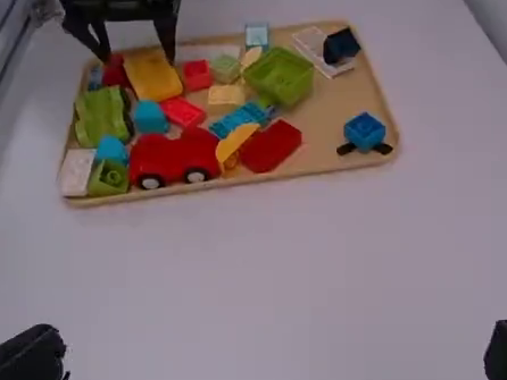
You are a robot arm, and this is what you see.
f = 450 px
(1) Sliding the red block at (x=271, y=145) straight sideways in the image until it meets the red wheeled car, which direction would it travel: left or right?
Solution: Left.
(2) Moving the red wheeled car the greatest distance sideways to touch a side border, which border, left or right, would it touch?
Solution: Right.
